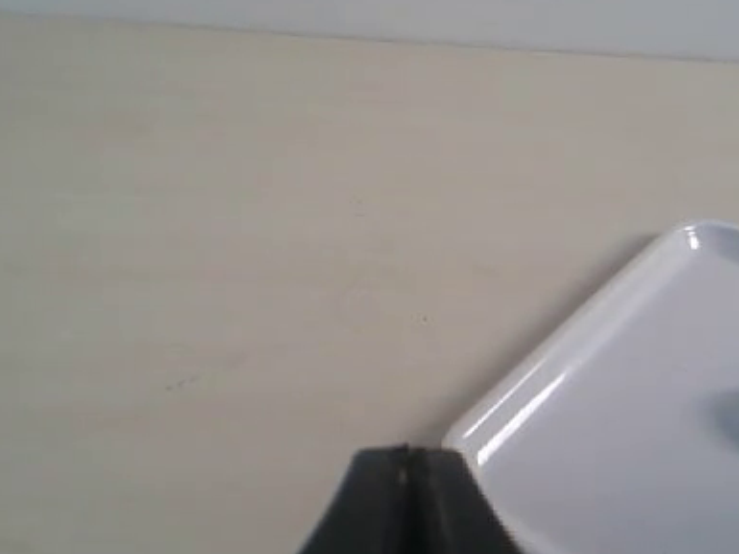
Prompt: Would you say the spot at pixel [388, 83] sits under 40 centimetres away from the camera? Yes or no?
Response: No.

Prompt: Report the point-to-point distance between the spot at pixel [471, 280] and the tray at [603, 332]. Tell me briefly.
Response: About 6.8 centimetres.

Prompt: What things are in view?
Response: A white tray, a light wooden surface and dark gripper tips.

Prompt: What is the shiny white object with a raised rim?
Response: It is a white tray.

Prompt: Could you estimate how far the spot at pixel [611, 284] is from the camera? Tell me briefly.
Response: The spot at pixel [611, 284] sits about 45.2 centimetres away.

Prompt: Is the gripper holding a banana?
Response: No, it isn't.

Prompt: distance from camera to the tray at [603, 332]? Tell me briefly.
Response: Looks like 43.1 centimetres.

